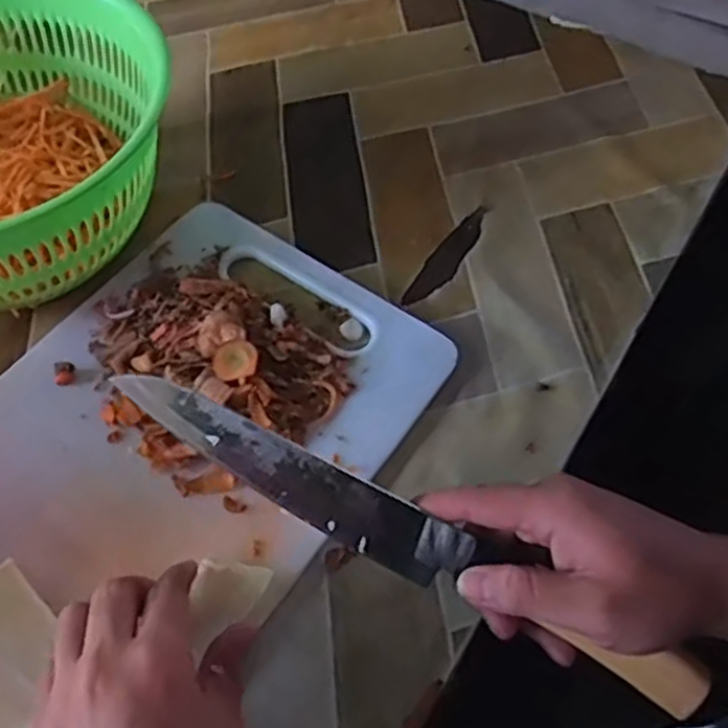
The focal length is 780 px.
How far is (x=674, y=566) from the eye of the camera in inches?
12.98

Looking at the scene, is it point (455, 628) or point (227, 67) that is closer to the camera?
point (455, 628)

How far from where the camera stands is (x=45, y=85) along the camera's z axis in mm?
498

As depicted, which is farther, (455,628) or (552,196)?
(552,196)

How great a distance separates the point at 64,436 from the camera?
41.4 cm

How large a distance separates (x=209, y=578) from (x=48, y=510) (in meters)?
0.09

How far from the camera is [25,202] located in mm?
431

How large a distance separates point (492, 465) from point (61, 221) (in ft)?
0.84

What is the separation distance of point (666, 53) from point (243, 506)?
48.5 cm

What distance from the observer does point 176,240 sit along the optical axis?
0.49m

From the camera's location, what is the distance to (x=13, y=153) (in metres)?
0.45

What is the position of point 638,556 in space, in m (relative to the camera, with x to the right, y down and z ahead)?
(0.107, 0.075, 0.325)

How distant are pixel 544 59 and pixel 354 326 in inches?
11.74

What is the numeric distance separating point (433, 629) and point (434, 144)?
33.1 centimetres

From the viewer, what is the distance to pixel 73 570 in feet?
1.23

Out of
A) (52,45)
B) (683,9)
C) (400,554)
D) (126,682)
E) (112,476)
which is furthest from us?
(683,9)

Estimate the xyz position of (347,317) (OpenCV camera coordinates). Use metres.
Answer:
(-0.010, -0.029, 0.467)

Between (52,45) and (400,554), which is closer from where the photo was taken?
(400,554)

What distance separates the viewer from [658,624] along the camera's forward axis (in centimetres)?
32.3

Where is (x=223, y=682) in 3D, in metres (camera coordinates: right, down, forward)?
(-0.059, 0.130, 0.331)

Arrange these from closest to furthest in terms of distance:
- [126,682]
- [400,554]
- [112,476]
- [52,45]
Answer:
1. [126,682]
2. [400,554]
3. [112,476]
4. [52,45]

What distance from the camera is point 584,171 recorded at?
54.2 cm

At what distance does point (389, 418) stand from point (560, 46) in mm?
370
